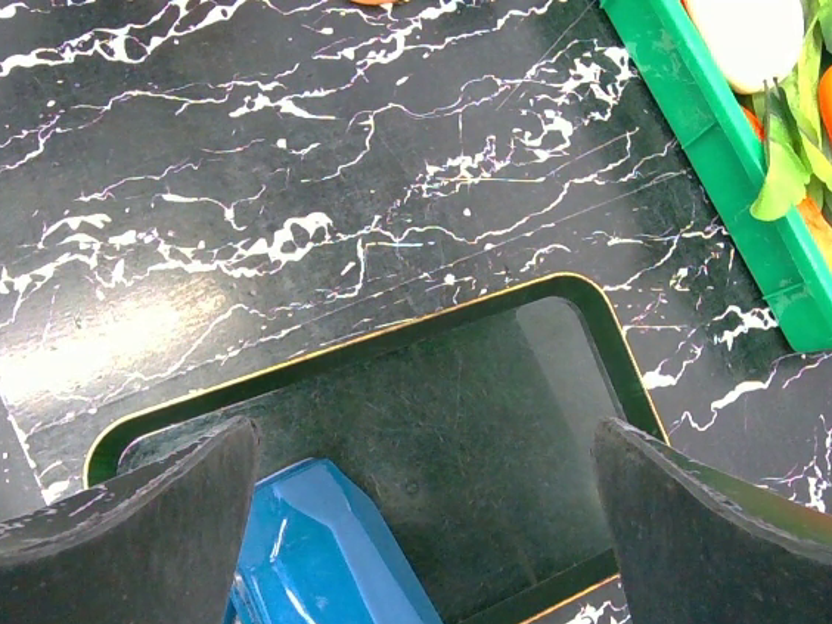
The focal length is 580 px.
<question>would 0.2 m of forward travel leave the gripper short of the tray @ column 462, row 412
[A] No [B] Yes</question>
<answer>[A] No</answer>
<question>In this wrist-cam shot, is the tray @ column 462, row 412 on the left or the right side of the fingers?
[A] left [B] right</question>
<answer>[B] right</answer>
